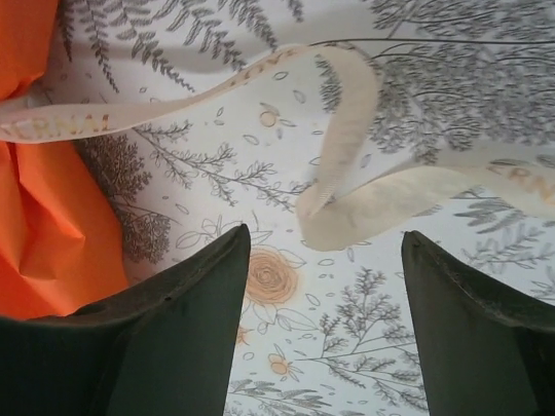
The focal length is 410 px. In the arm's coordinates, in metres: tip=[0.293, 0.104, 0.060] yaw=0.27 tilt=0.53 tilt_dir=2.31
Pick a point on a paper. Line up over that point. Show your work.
Paper: pixel (30, 208)
Going straight down, the gripper lands at: (353, 185)
Error right in the picture ~ -0.139 m
Error up in the picture ~ -0.005 m
Picture right, in the arm's axes = (cos(yaw), sin(yaw)) = (cos(0.27), sin(0.27)) = (0.964, 0.267)
Picture up, in the arm's axes = (-sin(yaw), cos(yaw)) = (-0.267, 0.964)
Move = error right * picture right + error up * picture up = -0.139 * (0.964, 0.267) + (-0.005) * (-0.267, 0.964) = (-0.133, -0.042) m
Target = tip + move = (0.293, 0.104) + (-0.133, -0.042) = (0.160, 0.062) m
Distance to move = sqrt((-0.133)**2 + (-0.042)**2) = 0.139 m
Lined up already (within 0.02 m)? 0.139 >= 0.02, so no
